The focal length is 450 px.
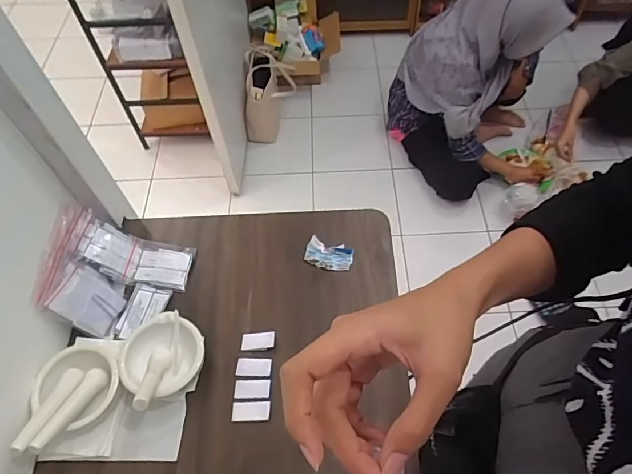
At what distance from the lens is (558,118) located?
6.006 feet

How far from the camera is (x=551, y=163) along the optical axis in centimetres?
169.7

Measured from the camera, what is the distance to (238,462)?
0.53 m

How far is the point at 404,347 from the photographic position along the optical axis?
0.24 m

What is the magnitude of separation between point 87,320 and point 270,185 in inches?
46.87

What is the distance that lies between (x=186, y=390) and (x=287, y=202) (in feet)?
4.11

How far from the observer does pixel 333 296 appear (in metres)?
0.66

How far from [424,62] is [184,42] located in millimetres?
730

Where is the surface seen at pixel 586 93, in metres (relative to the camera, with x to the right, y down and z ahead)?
(0.995, -0.526, 1.602)

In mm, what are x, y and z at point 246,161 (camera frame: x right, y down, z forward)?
(-266, -293, 1776)

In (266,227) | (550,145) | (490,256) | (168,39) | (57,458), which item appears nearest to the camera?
(490,256)

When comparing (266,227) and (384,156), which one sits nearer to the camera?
(266,227)

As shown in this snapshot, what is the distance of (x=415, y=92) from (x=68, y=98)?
1.54 meters

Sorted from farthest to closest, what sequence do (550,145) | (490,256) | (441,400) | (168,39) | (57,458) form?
(550,145)
(168,39)
(57,458)
(490,256)
(441,400)

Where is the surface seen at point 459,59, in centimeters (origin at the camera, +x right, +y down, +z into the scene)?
(44.4, -54.7, 137.1)

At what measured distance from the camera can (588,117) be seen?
1.70 metres

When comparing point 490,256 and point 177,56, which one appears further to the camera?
point 177,56

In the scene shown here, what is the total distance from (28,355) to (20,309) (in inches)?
2.14

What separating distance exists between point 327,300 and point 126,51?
1.24 metres

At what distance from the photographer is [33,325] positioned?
56.1 centimetres

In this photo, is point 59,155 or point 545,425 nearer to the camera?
point 545,425

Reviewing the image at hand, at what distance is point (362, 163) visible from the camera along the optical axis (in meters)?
1.78

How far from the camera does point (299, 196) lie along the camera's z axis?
5.882 ft
